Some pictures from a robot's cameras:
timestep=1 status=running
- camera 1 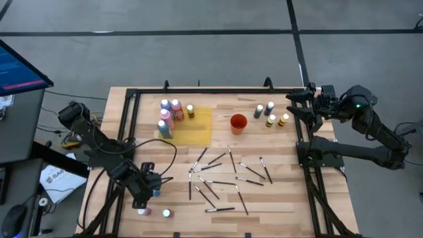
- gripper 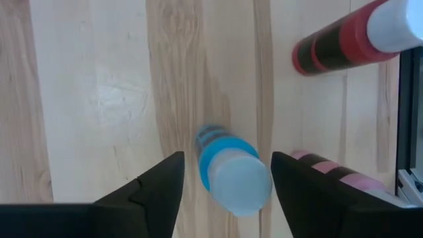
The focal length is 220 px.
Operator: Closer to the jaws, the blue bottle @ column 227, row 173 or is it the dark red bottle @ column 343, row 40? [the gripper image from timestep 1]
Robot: The blue bottle
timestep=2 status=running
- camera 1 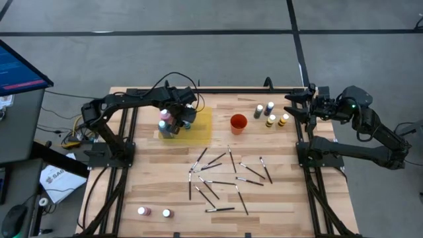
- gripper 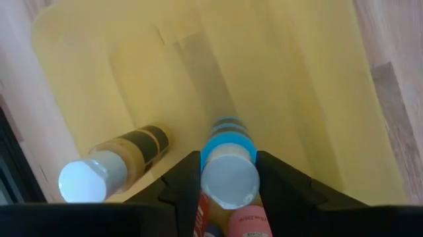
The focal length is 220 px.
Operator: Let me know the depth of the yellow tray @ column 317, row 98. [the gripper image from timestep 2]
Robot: 0.183m
